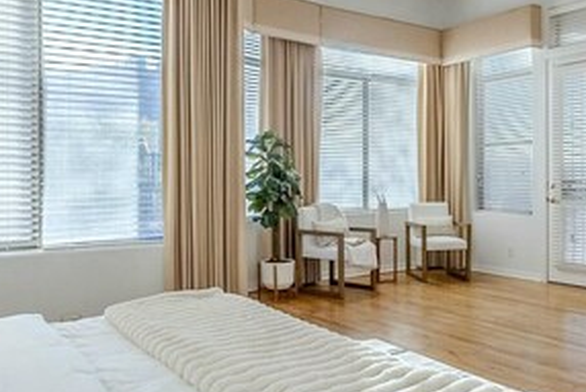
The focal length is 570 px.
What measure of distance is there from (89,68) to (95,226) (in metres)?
0.99

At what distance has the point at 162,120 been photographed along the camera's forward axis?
3754mm

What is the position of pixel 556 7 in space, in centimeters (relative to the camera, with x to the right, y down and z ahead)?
(278, -199, 563)

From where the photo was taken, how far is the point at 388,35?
20.9ft

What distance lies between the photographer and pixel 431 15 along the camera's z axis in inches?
274

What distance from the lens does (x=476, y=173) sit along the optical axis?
22.2 ft

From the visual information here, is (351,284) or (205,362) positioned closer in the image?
(205,362)

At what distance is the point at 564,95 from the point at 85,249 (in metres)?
4.74

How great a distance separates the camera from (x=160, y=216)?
389cm

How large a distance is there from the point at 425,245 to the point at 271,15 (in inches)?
113

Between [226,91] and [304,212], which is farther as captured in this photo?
[304,212]

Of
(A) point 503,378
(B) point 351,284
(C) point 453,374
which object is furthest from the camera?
(B) point 351,284

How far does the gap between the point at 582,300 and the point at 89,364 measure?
4.65 meters

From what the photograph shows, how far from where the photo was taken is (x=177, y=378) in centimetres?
164

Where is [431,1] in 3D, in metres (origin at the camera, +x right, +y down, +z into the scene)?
(1.77, -2.47, 6.96)

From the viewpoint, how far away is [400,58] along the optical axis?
21.7 feet

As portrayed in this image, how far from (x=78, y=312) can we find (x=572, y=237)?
15.1ft

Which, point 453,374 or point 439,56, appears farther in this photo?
point 439,56

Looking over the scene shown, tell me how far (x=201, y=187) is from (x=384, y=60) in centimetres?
364

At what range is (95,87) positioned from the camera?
3745 millimetres

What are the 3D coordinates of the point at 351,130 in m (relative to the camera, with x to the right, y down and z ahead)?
(0.70, -0.76, 6.50)

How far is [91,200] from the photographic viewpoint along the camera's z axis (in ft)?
12.4

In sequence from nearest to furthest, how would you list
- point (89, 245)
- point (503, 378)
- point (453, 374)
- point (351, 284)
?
1. point (453, 374)
2. point (503, 378)
3. point (89, 245)
4. point (351, 284)
